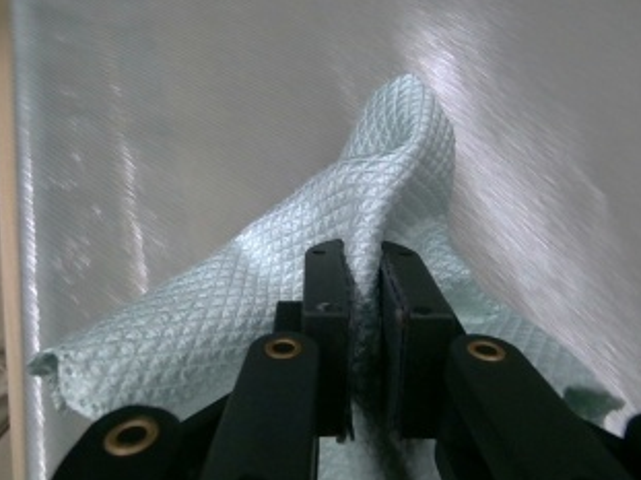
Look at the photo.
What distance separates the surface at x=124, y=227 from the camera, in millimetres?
328 millimetres

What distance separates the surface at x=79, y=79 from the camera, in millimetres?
377 millimetres

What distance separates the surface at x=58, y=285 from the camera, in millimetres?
313 millimetres

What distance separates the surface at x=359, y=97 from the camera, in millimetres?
368 millimetres

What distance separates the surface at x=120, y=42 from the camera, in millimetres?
391 millimetres

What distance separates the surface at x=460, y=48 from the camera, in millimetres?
386 millimetres

